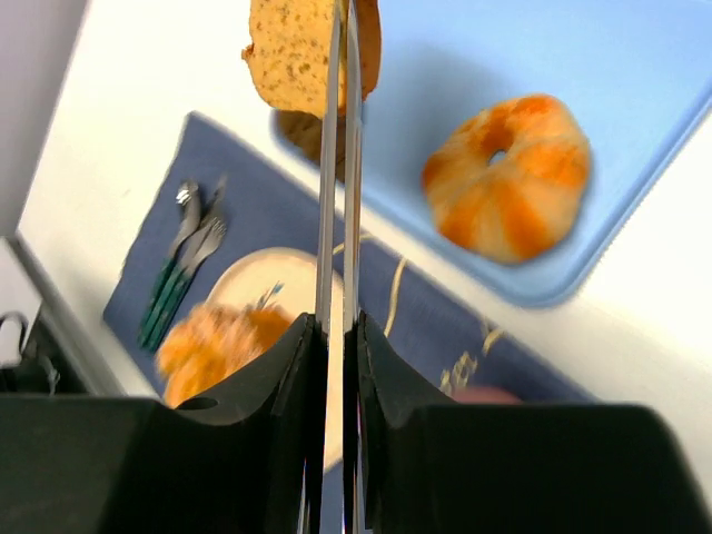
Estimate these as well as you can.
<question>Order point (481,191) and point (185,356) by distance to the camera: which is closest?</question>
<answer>point (481,191)</answer>
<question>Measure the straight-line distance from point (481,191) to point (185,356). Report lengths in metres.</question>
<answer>0.262 m</answer>
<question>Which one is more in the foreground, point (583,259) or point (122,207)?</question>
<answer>point (583,259)</answer>
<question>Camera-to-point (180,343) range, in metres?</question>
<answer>0.358 m</answer>
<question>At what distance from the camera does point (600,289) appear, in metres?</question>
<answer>0.278 m</answer>
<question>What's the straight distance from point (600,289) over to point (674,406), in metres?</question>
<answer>0.079 m</answer>
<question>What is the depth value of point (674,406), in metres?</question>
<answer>0.256 m</answer>
